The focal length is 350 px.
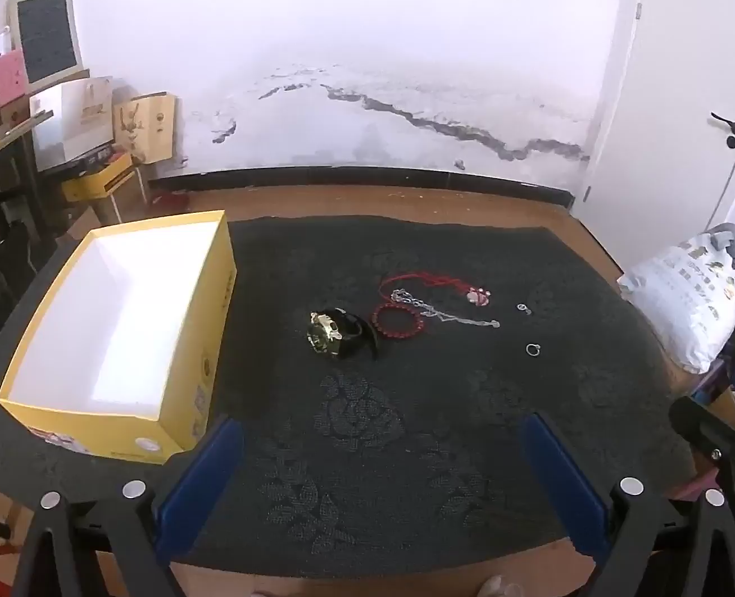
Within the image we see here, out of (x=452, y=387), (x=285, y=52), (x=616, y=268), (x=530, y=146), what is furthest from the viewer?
(x=530, y=146)

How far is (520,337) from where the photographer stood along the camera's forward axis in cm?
44.6

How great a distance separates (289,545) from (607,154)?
2095 millimetres

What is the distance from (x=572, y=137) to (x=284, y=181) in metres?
1.654

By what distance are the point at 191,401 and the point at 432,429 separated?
0.805 feet

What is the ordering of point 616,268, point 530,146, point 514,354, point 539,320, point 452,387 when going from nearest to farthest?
point 452,387 < point 514,354 < point 539,320 < point 616,268 < point 530,146

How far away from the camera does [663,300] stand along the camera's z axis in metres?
0.703

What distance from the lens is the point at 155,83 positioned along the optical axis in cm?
122.8

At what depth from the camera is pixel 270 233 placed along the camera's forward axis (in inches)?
23.23

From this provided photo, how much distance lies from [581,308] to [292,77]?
1.539 meters

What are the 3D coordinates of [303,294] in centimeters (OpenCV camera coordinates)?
(-9.1, -0.7, 48.2)

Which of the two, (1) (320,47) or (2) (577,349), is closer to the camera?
(2) (577,349)

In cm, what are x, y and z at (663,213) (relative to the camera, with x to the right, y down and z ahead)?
(134.9, -42.0, 110.7)

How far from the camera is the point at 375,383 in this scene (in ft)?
1.250

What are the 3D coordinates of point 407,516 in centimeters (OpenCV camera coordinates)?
(3.5, 20.1, 27.1)

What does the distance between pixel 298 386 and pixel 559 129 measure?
1.958 metres

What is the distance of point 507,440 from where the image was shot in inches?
13.06

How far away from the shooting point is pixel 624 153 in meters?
1.299

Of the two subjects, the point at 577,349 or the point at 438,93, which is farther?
the point at 438,93

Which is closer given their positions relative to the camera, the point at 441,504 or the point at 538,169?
the point at 441,504

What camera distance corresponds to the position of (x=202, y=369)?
1.059 ft

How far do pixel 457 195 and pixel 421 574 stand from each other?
1.729 metres

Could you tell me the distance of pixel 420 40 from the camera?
1.264 m
